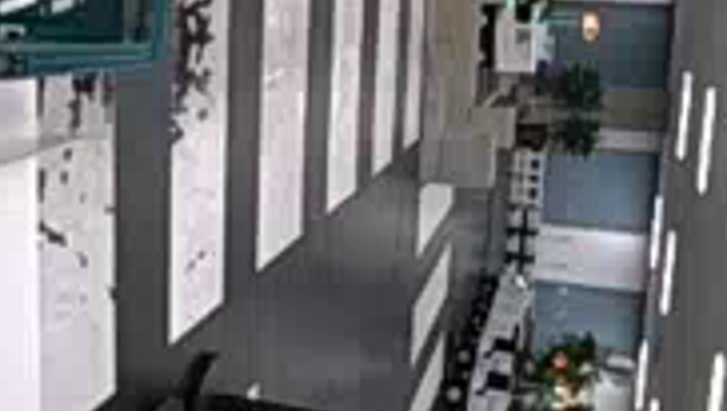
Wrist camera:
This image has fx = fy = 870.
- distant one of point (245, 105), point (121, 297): point (245, 105)
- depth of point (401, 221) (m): 6.2
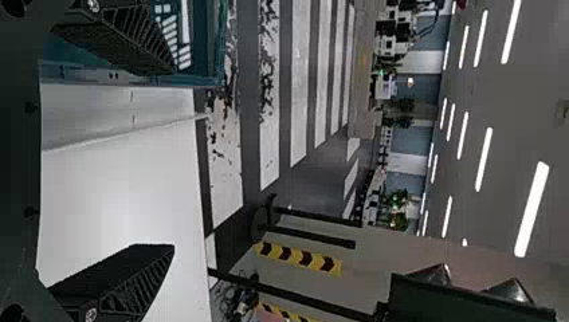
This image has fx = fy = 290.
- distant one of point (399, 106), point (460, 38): point (399, 106)
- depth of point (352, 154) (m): 7.6
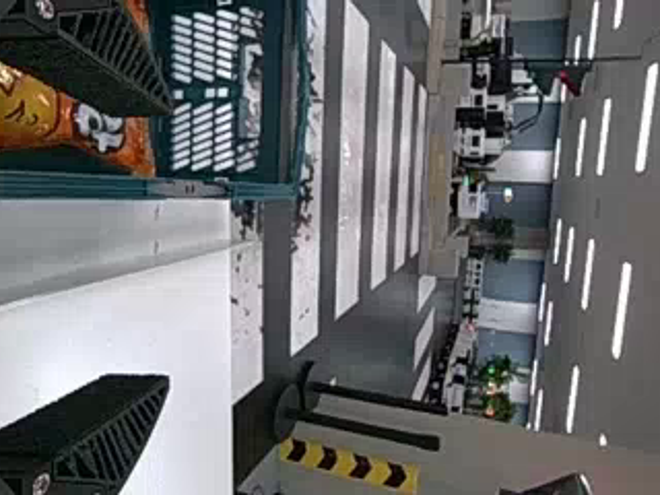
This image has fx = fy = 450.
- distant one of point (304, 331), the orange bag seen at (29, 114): point (304, 331)
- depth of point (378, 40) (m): 3.7
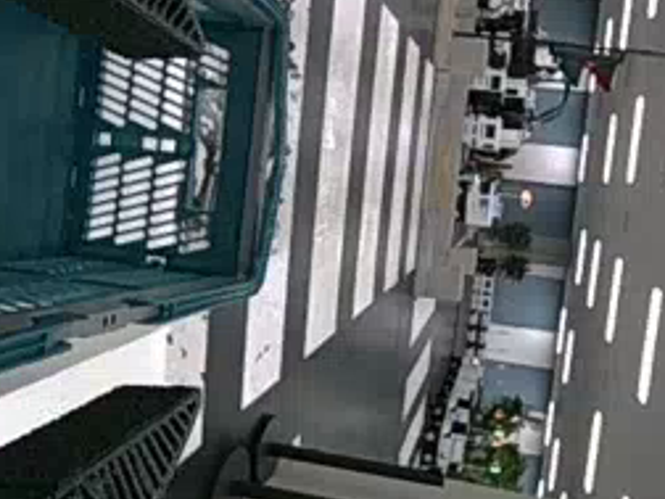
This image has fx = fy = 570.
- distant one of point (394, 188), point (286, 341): point (394, 188)
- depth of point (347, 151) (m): 3.6
